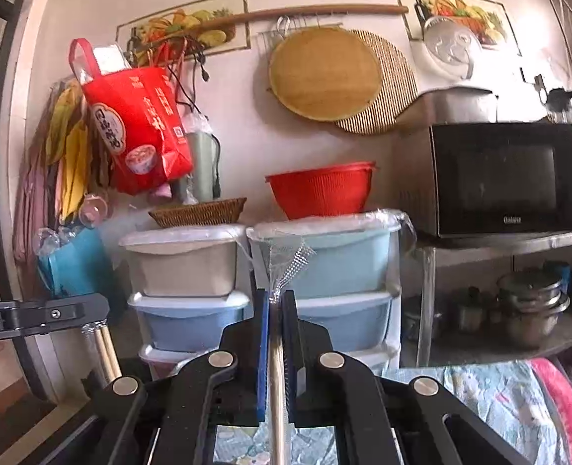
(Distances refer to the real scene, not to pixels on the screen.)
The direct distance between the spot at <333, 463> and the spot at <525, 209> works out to 63 centimeters.
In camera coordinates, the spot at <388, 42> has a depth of 89 centimeters.
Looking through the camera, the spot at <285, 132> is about 97 centimeters away.
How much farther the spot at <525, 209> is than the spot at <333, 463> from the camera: 20 centimeters.
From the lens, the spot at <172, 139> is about 84 centimeters away.
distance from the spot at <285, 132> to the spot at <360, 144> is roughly 25 centimeters
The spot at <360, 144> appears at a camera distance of 96 centimeters.
